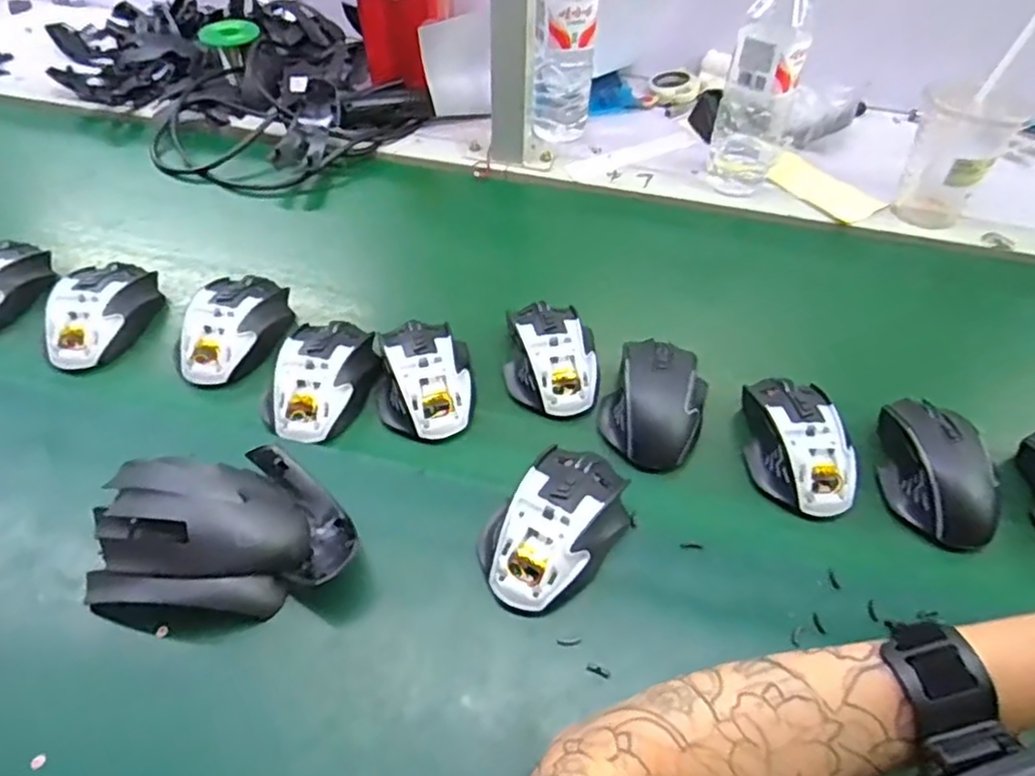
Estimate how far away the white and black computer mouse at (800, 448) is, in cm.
50.7
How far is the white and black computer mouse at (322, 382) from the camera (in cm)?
53.0
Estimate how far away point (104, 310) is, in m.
0.553
